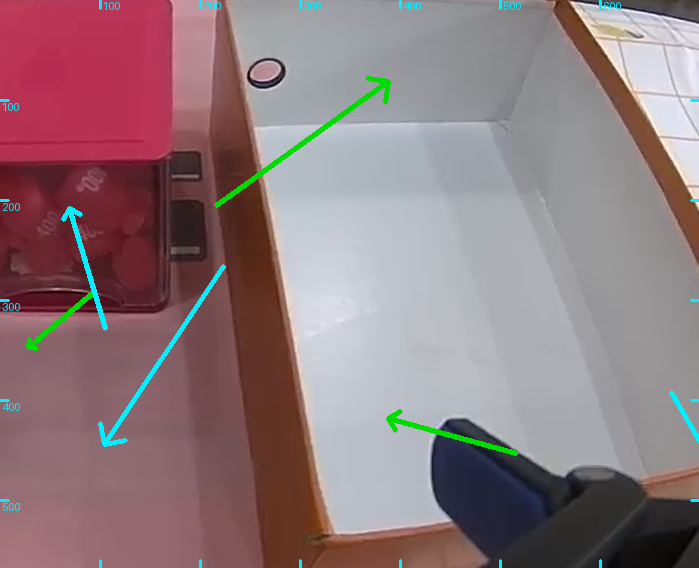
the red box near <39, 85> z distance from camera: 31.4 cm
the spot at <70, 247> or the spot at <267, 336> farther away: the spot at <70, 247>
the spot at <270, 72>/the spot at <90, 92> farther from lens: the spot at <270, 72>
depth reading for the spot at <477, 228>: 47.0 cm
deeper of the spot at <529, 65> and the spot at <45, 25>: the spot at <529, 65>
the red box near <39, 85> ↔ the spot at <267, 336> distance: 15.2 cm
